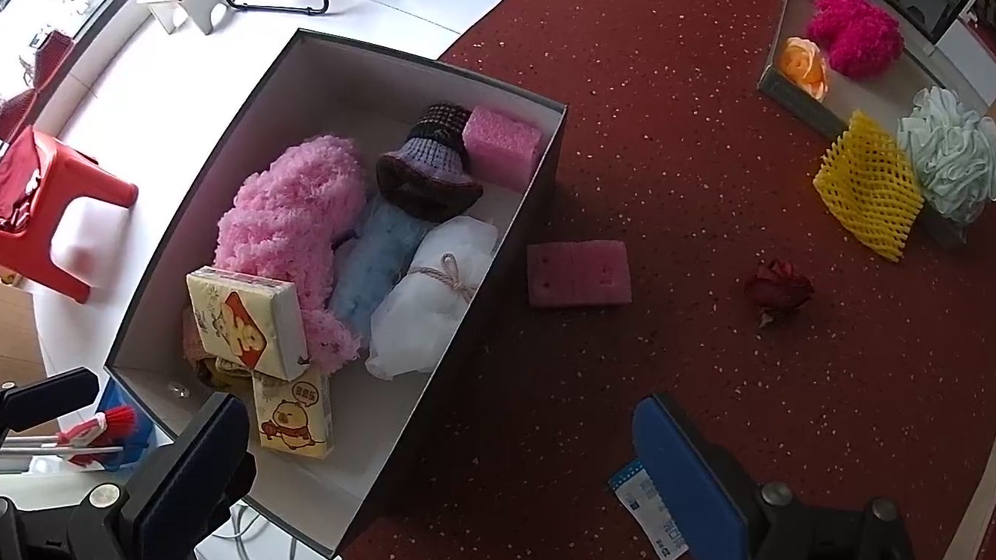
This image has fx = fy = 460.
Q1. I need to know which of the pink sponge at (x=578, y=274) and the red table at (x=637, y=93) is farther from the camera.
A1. the red table

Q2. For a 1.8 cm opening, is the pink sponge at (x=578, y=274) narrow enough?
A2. no

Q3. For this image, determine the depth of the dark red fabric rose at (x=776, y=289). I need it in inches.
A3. 9.5 in

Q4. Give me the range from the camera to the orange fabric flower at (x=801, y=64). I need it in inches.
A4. 10.7 in

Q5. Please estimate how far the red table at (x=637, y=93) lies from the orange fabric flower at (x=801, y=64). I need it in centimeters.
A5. 16.4 cm

